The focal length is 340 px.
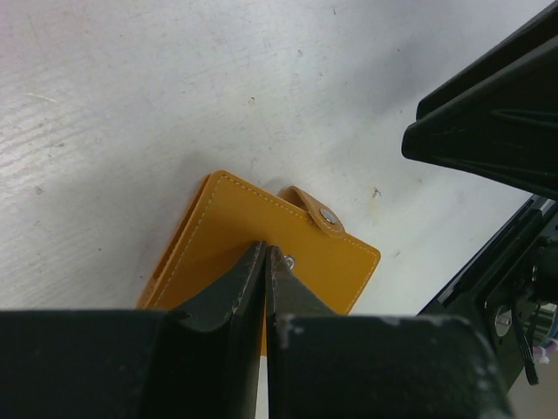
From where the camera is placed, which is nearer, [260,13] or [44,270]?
[44,270]

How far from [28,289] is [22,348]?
5.11 inches

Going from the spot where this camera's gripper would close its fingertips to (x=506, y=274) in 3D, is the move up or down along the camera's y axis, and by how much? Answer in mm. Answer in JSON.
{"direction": "down", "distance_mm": 39}

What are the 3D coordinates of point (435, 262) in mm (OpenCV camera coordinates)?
(126, 39, 271)

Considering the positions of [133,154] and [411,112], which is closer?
[133,154]

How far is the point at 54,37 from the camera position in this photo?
0.441ft

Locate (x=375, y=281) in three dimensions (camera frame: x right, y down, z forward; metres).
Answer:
(0.068, 0.047, 0.237)

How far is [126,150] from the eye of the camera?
0.495ft

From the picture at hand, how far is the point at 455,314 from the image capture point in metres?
0.29

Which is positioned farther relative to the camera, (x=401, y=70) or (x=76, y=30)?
(x=401, y=70)

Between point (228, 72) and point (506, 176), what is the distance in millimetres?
133

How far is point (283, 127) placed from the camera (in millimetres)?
191

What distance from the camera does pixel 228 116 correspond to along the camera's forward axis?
174 millimetres

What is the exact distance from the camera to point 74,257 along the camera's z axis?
0.14 m

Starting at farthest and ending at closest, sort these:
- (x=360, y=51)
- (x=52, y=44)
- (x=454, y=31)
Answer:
(x=454, y=31)
(x=360, y=51)
(x=52, y=44)

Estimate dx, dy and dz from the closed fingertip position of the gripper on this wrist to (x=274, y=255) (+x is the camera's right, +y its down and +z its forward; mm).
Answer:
(4, -2, -23)

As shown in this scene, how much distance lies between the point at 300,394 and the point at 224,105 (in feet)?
0.53

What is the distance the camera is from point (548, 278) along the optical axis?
31.8 centimetres

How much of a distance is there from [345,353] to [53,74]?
15.7 cm

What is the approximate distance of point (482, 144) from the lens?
12.8 centimetres

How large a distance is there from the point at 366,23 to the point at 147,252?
0.629 ft

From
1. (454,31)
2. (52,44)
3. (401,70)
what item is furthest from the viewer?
(454,31)

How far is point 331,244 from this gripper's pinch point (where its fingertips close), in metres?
0.04

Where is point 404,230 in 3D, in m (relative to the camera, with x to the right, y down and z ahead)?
(0.092, 0.012, 0.249)

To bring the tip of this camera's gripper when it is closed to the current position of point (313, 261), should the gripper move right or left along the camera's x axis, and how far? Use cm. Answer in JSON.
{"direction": "right", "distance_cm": 2.3}

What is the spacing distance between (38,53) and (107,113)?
0.102ft

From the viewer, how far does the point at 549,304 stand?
0.36m
